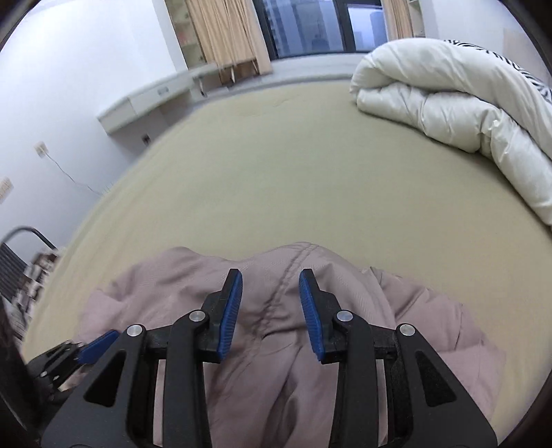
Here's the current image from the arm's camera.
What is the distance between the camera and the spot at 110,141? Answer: 1.460m
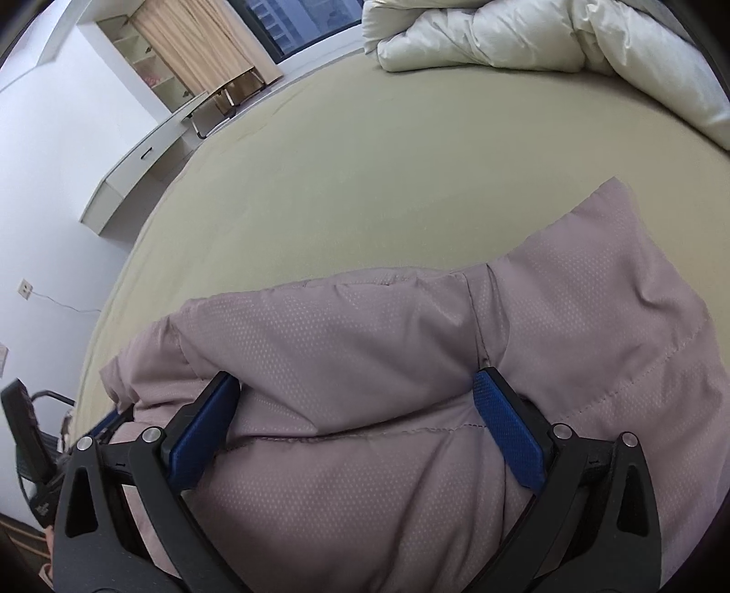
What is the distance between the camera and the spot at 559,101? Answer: 0.197m
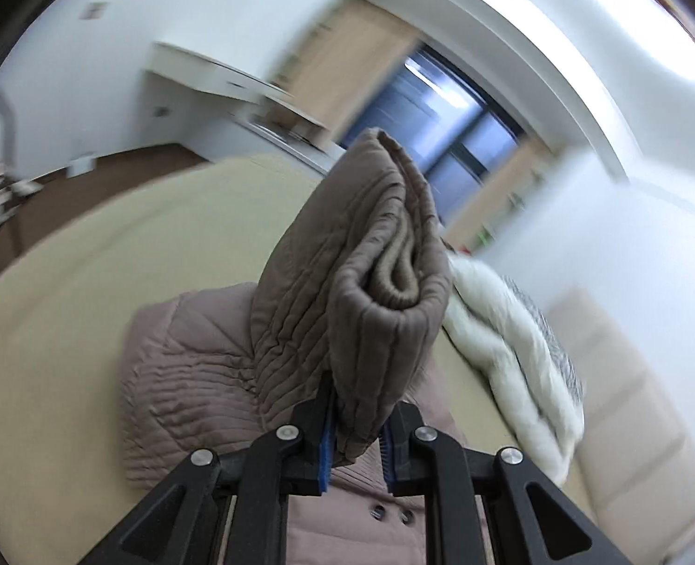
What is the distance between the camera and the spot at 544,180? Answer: 2.031m
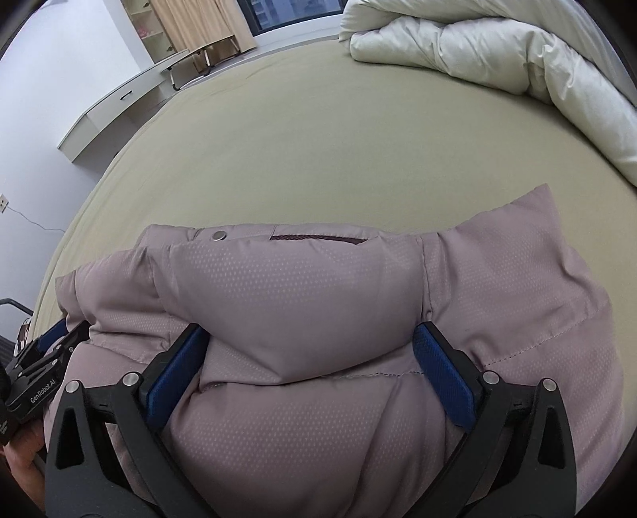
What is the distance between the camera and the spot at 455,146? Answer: 0.208m
